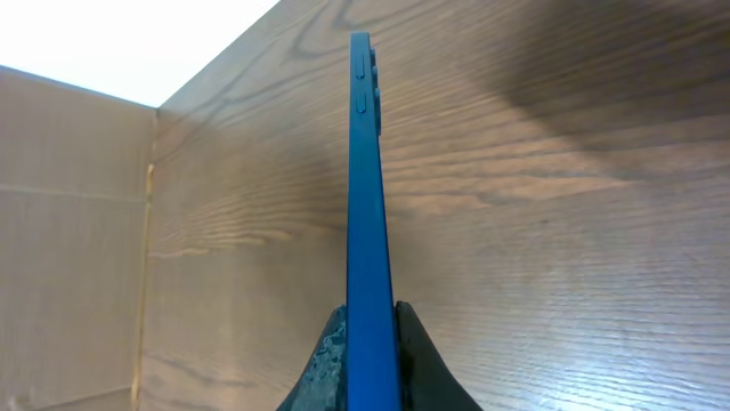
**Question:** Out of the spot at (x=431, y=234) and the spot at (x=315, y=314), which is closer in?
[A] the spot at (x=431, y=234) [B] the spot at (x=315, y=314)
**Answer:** A

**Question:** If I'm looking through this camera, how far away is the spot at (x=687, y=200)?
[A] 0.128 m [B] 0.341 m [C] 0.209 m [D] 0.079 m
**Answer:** C

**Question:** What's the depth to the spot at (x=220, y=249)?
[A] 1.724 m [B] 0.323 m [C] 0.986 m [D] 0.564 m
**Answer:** D

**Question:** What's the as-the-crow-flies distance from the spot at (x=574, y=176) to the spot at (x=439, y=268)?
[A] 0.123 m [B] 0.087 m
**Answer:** A

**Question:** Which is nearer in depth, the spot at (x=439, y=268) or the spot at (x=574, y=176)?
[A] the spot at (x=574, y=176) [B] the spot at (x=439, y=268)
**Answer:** A

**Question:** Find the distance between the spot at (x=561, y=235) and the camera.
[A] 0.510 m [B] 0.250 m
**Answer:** B

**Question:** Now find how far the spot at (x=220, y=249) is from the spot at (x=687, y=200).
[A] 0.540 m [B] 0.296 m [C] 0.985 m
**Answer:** A

